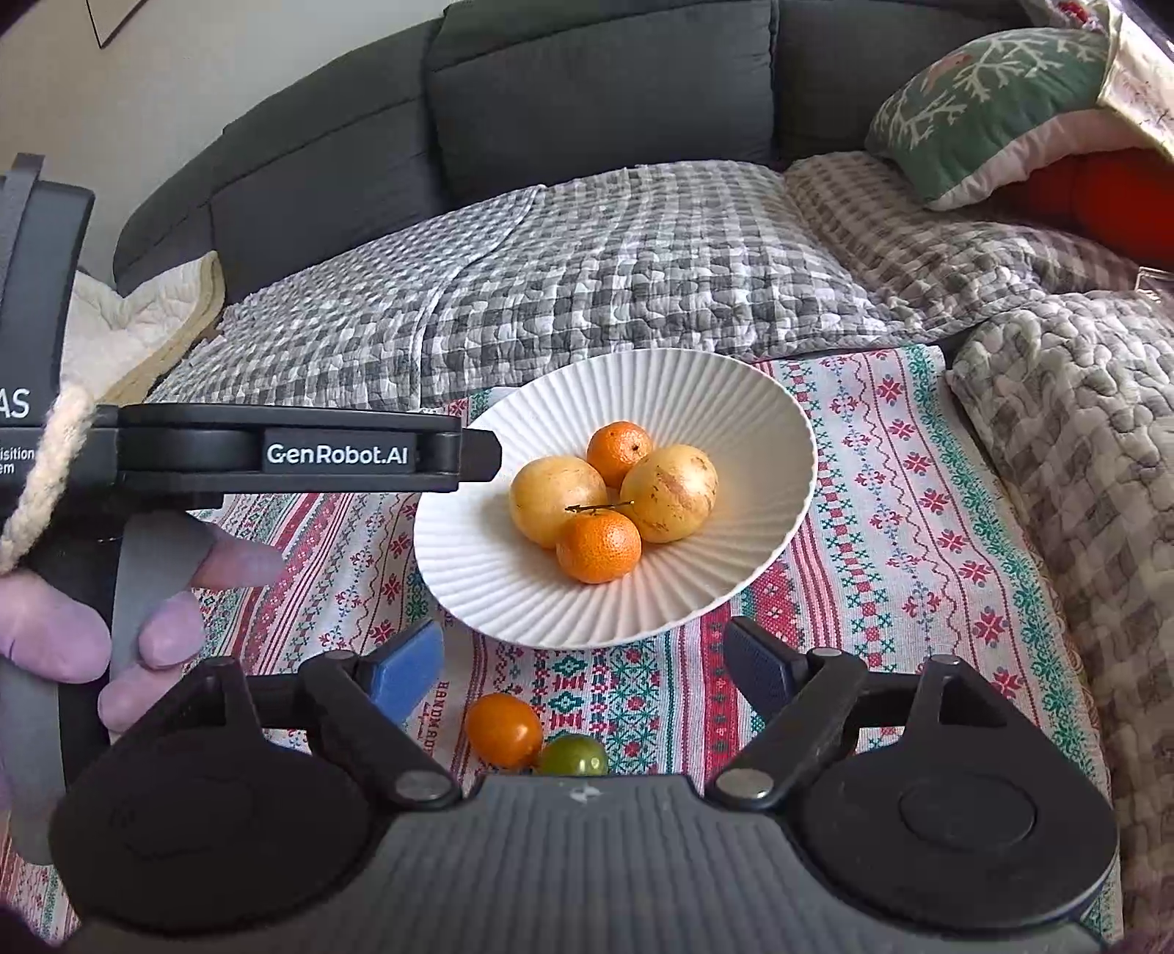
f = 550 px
Horizontal move in the image needed to bring the rough-skinned tan round fruit at pixel (670, 488) to the white ribbed plate at pixel (486, 574): left.
Along the image's vertical axis, the tangerine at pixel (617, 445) is displaced from the shiny green tomato at pixel (569, 753) in this direction: up.
To get to the spot where the tangerine at pixel (617, 445) is, the white ribbed plate at pixel (486, 574) should go, by the camera's axes, 7 centimetres to the right, 7 centimetres up and 2 centimetres forward.
the tangerine is the destination; in depth from the camera, the shiny green tomato at pixel (569, 753) goes farther
